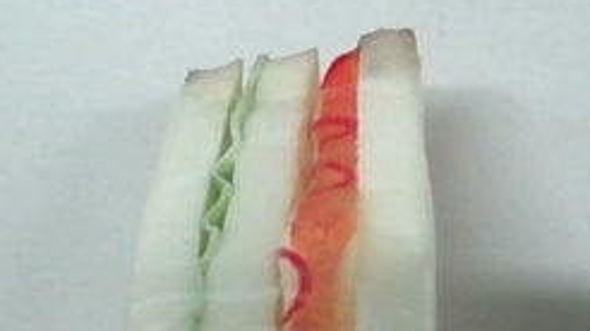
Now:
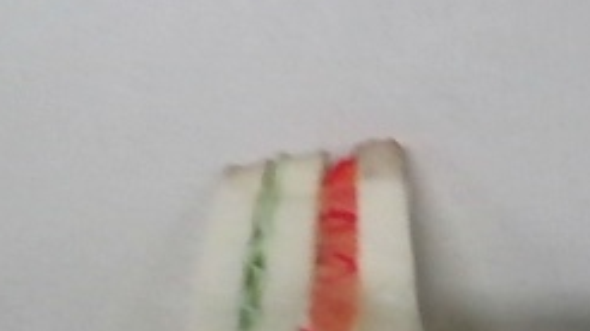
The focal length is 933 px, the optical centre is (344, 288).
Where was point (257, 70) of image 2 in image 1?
hidden
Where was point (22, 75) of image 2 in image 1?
[60, 67]
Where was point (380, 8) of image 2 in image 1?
[434, 5]
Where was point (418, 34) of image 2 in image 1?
[473, 33]
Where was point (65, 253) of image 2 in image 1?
[101, 251]
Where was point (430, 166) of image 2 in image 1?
[482, 169]
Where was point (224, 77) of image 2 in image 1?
hidden
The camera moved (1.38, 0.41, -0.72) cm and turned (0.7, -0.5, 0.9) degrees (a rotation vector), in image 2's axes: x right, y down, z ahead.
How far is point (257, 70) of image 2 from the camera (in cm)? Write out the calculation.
Same point in image 1: hidden, so can't triangulate
Depth by eye ≈ 24.0 cm
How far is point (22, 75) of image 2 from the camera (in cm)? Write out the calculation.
Same point in image 1: (60, 67)
Lens distortion: small
Without the rotation = (60, 67) rotated by (-0.7, 0.5, -0.9) degrees = (66, 84)
Parallax in x = 66 − 22 = 44 px
Pixels from centre = 66 − 344 = -278 px
Depth = (focal length × move right − pixels from centre × move ahead) / parallax = (933 × 1.38 − (-278) × (-0.72)) / 44 = (1287.54 − 200.16) / 44 = 1087.38 / 44 = 24.7 cm
